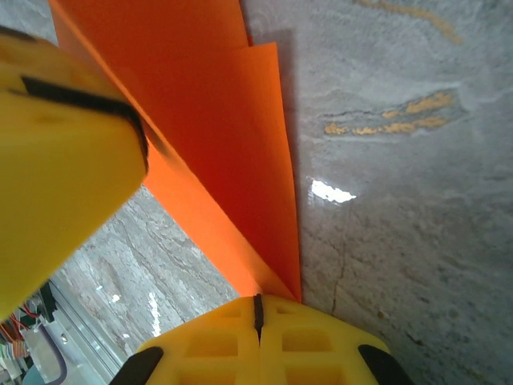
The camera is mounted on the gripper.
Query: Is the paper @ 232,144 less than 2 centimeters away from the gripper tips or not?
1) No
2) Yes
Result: 1
